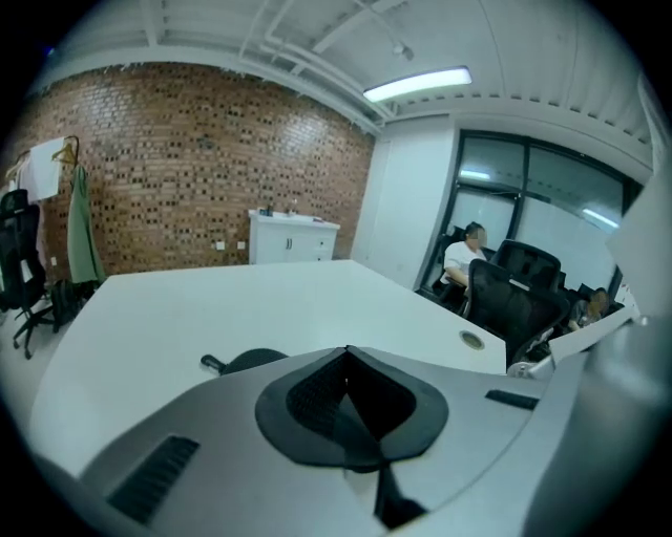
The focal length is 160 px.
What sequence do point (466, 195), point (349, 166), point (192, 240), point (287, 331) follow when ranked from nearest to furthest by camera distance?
point (287, 331)
point (192, 240)
point (466, 195)
point (349, 166)

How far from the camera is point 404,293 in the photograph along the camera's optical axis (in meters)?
0.475

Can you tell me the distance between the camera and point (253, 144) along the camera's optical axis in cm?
143.2

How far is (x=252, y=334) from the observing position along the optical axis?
218 millimetres

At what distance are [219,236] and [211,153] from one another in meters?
0.952

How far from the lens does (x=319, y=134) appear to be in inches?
72.31

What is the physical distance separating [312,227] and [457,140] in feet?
8.008

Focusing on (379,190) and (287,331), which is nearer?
(287,331)

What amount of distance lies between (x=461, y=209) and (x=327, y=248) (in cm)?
204.3

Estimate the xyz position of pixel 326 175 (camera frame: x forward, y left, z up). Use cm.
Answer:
(217.5, 21.8, 140.7)

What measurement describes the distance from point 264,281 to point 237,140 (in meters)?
2.004

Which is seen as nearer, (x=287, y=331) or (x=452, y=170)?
(x=287, y=331)

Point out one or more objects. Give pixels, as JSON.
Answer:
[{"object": "windows", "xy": [501, 214]}, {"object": "case", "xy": [249, 361]}]

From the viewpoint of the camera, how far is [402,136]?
203.5cm

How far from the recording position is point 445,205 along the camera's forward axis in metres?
1.959

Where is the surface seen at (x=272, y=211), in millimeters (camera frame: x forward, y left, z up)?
(1872, 864, 744)

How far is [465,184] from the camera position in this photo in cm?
178.1

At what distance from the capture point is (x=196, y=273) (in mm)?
315
